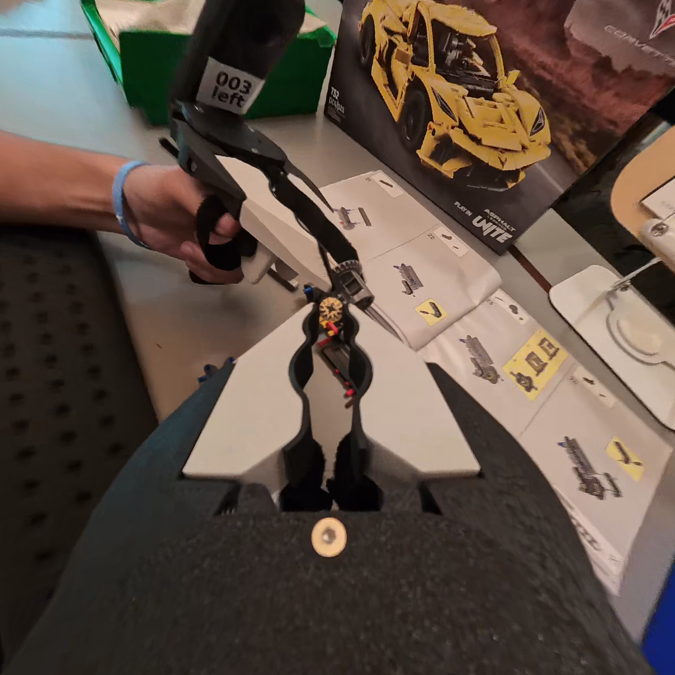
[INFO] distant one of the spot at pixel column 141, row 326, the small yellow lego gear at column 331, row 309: The spot at pixel column 141, row 326.
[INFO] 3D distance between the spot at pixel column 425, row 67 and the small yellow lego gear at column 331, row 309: 15.9 inches.
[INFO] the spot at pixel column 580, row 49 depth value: 10.9 inches.
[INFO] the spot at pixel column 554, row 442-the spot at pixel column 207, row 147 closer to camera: The spot at pixel column 207, row 147.
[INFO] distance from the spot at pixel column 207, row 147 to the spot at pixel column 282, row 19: 3.3 inches.
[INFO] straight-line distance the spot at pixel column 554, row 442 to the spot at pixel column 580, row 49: 15.1 inches.
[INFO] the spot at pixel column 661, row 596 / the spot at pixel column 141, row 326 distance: 20.9 inches.
